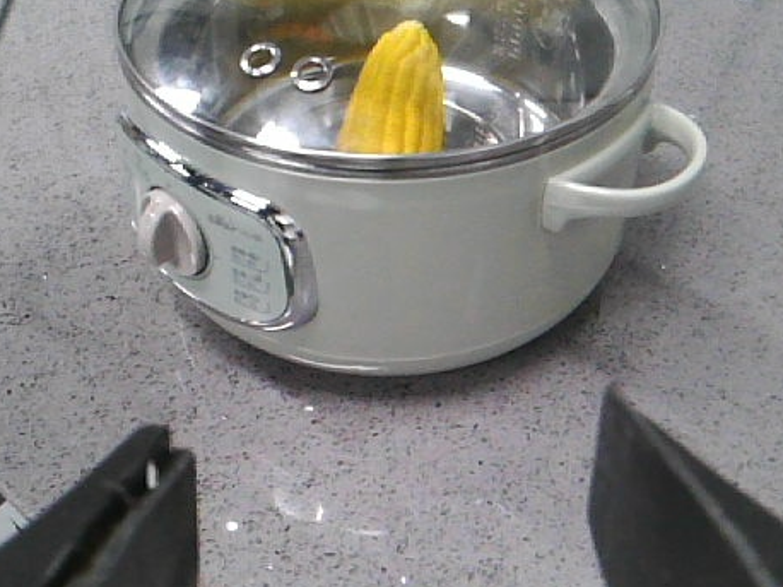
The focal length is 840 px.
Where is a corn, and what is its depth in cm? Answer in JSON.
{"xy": [395, 110], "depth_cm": 39.3}
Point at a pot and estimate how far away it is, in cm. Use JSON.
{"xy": [365, 264], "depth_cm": 32.1}
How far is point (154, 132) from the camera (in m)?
0.34
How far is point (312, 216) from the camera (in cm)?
30.9
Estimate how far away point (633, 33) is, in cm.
35.5
